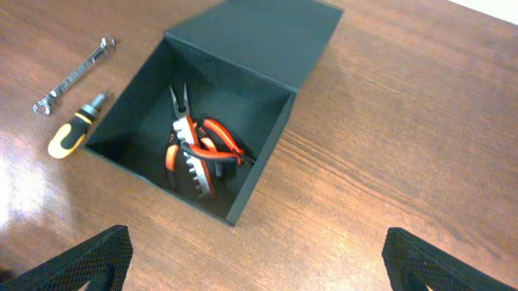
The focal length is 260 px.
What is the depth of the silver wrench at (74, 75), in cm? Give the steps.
Physical span ≈ 17.1 cm
Endpoints: (37, 113), (112, 38)
Span in the image = √((112 − 37)² + (113 − 38)²) = 106 px
Depth = focal length × physical span / span in the image = 260 × 17.1 / 106 = 41.9 cm
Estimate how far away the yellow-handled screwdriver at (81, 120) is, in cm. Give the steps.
Physical span ≈ 11.7 cm
Endpoints: (53, 156), (104, 92)
Span in the image = √((104 − 53)² + (156 − 92)²) = 82 px
Depth = focal length × physical span / span in the image = 260 × 11.7 / 82 = 37.1 cm
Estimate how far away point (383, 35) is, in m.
0.464
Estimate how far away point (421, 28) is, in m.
0.471
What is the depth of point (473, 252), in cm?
35.1
